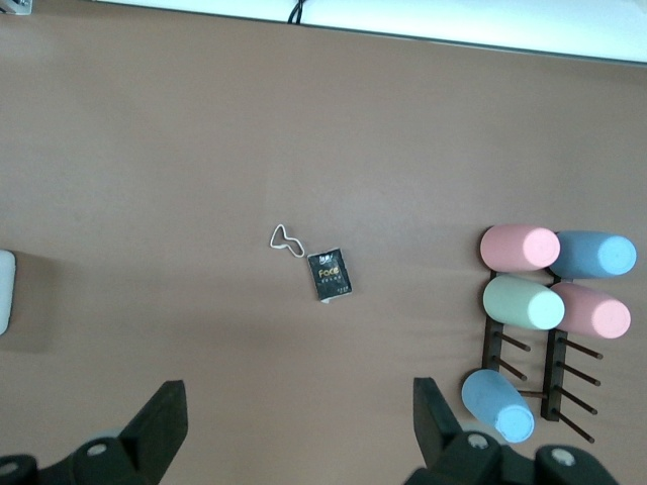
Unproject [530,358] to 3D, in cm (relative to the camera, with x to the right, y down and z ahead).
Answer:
(33.6, 18.8, 64.0)

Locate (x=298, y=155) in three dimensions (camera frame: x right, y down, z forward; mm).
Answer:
(-44, -144, 634)

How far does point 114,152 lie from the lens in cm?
63.3

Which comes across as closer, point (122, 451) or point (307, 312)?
point (122, 451)

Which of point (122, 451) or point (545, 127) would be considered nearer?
point (122, 451)

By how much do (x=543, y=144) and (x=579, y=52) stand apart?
161mm

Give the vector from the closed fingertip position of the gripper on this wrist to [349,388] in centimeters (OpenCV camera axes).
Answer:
(4.9, 17.7, 47.5)

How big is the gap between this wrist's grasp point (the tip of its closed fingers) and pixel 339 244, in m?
0.478

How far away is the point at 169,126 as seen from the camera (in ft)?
2.076

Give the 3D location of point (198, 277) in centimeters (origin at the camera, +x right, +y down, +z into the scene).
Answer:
(-20.7, 5.4, 63.6)

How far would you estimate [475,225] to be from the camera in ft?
2.091

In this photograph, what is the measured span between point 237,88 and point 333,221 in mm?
267

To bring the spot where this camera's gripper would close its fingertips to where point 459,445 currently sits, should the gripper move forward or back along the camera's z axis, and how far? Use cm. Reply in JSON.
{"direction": "back", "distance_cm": 6.0}

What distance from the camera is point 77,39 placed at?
24.83 inches

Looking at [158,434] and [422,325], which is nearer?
[158,434]

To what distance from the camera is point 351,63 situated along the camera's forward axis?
633 millimetres

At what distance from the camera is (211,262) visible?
25.03 inches

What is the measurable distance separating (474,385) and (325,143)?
1.472 ft

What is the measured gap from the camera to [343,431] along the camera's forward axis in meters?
0.640

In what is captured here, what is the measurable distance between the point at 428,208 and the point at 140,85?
51.0 centimetres

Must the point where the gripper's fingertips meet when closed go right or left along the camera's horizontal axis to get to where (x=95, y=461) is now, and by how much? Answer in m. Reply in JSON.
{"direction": "left", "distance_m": 0.048}

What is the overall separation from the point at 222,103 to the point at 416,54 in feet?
1.063

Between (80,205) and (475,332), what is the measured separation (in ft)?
2.229

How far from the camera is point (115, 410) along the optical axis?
2.092ft

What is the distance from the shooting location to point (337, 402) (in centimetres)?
63.9
